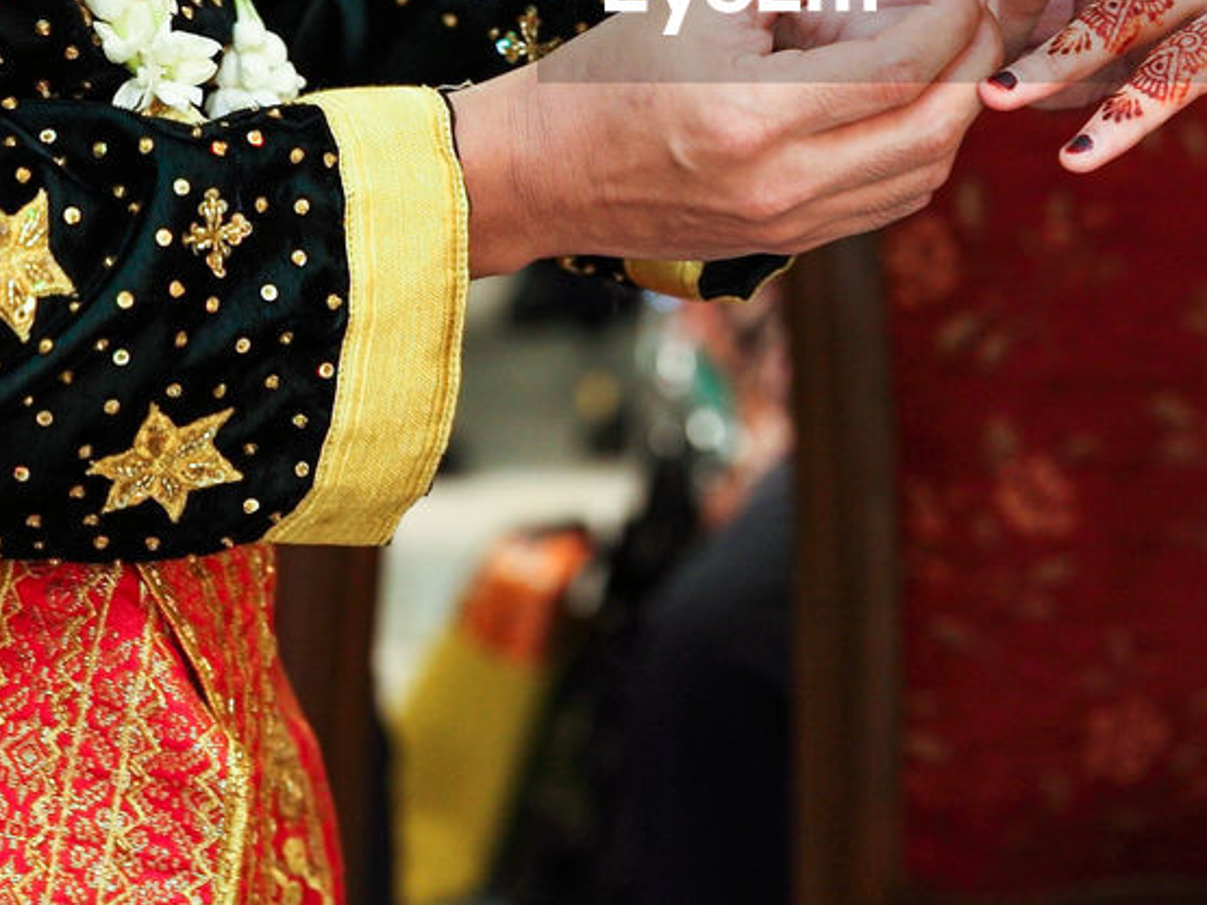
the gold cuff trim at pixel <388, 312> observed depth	108.3 cm
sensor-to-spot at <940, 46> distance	113.8 cm
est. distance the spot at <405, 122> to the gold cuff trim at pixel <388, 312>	5.2 cm
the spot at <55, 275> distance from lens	105.3 cm
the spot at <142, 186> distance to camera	107.1 cm
